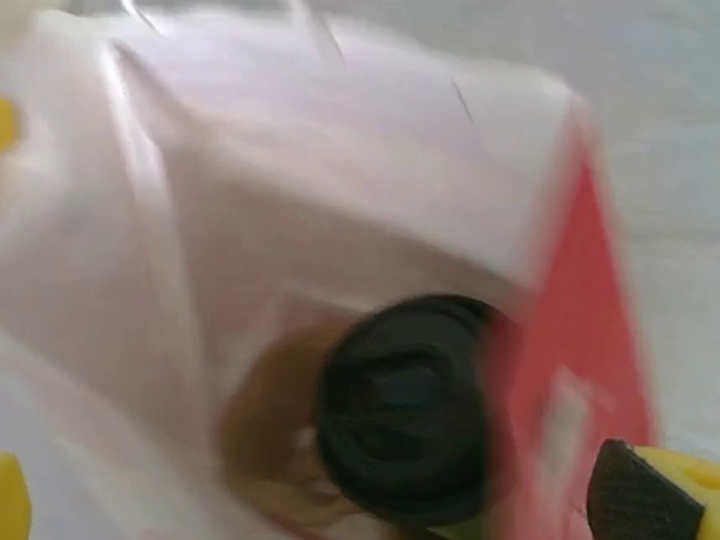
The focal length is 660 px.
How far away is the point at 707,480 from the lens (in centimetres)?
8.3

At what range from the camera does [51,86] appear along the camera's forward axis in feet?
0.773

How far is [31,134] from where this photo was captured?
9.20 inches

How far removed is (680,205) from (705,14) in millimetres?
133

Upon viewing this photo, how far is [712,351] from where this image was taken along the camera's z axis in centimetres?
38.5

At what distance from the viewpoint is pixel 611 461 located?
93 millimetres

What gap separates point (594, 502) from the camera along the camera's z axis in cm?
9.8

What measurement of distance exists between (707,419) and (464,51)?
27.9 centimetres

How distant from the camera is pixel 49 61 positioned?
9.22 inches

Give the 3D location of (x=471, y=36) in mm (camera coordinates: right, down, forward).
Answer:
(79, -168, 476)

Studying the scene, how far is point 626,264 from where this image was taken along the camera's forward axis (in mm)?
408

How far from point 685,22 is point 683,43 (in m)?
0.015

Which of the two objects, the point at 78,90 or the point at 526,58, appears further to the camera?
the point at 526,58

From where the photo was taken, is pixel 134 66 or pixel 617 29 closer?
pixel 134 66

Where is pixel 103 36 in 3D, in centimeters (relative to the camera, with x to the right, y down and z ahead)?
(-9.5, -8.7, 23.4)

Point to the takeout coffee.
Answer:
(410, 410)

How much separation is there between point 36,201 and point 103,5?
425mm
